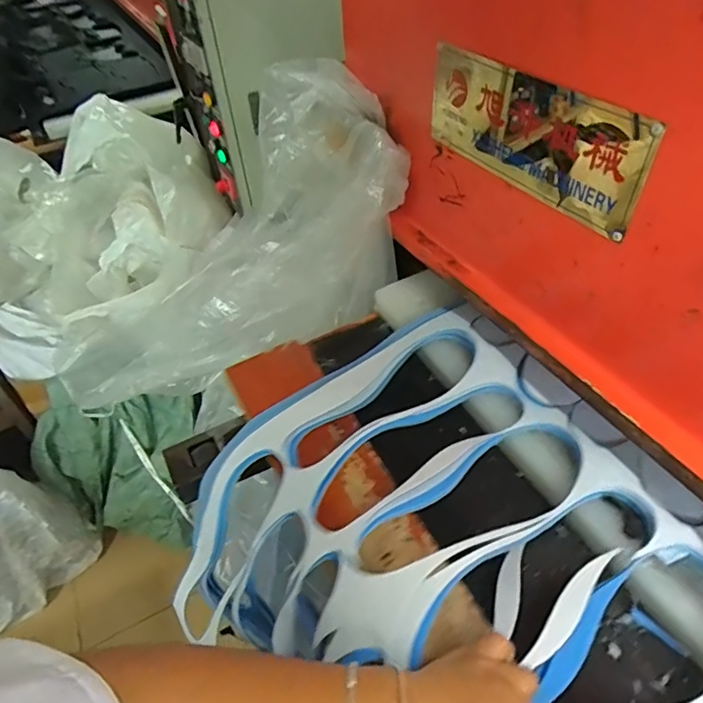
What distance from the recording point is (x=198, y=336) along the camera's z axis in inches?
29.97

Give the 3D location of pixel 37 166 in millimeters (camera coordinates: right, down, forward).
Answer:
(-670, -395, 1085)

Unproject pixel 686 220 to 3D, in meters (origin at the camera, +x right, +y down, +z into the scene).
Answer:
(0.256, -0.100, 0.389)

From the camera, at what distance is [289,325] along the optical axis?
0.76 metres

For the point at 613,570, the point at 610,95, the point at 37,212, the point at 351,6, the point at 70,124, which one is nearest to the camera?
the point at 610,95

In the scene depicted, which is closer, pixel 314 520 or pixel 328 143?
pixel 314 520

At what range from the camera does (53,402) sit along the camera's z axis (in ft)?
4.00

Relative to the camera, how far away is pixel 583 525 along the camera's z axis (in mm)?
506

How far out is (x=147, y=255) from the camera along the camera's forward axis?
116.1cm

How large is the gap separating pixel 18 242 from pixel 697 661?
1208 millimetres

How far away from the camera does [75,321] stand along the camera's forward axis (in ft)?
3.31

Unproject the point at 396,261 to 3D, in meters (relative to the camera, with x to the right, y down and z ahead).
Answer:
(0.066, -0.132, 0.750)

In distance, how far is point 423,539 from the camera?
1.711 ft

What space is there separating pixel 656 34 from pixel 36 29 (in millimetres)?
1518

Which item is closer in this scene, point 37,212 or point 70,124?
point 37,212

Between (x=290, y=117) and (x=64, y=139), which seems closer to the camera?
(x=290, y=117)

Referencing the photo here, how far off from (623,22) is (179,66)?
119.4 cm

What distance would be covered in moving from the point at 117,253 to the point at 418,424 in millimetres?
835

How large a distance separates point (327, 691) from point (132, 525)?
123.5 cm

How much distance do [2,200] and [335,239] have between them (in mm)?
787

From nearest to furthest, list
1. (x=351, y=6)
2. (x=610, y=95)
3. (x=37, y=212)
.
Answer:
(x=610, y=95) → (x=351, y=6) → (x=37, y=212)

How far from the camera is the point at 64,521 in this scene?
4.645 ft

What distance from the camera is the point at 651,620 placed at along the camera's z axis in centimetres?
46.4
